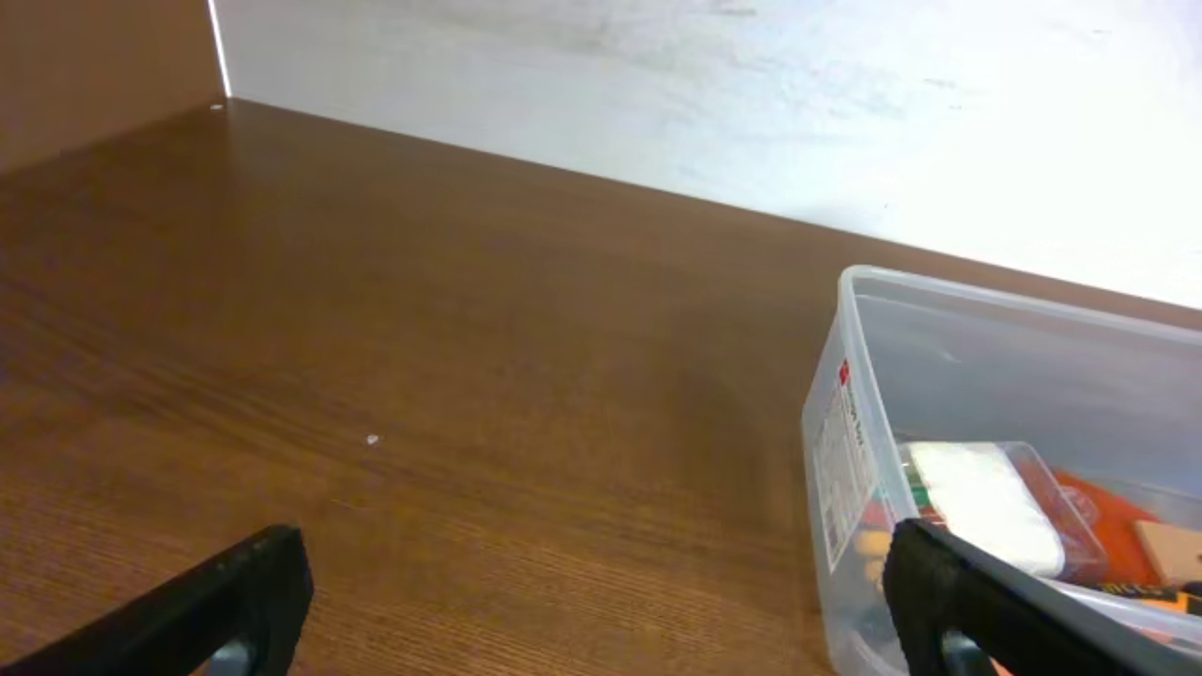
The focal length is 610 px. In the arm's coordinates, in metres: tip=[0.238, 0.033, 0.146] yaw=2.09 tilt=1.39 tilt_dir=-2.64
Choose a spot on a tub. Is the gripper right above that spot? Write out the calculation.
Tub: at (849, 466)
Spot straight below the gripper: below the image
Error right in the image: about 0.106 m
Error up in the image: about 0.101 m
Image right, in the arm's axes = (cos(yaw), sin(yaw)) = (cos(2.09), sin(2.09)) = (-0.496, 0.868)
Image up, in the arm's axes = (-sin(yaw), cos(yaw)) = (-0.868, -0.496)
Move = error right * image right + error up * image up = 0.106 * (-0.496, 0.868) + 0.101 * (-0.868, -0.496) = (-0.140, 0.042) m
Target = tip + move = (0.238, 0.033) + (-0.140, 0.042) = (0.098, 0.075) m
Length of the move = sqrt((-0.140)^2 + 0.042^2) = 0.146 m
Lined up (within 0.02 m)? 0.146 >= 0.02, so no
